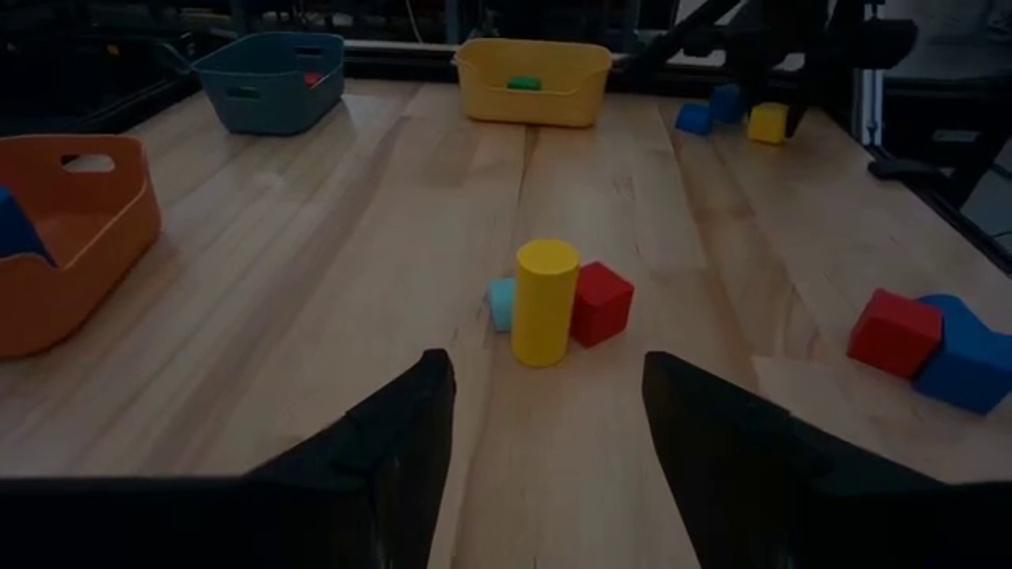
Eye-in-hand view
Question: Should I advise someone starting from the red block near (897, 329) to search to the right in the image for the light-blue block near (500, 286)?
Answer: No

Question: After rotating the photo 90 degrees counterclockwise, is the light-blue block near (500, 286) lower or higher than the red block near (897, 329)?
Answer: Lower

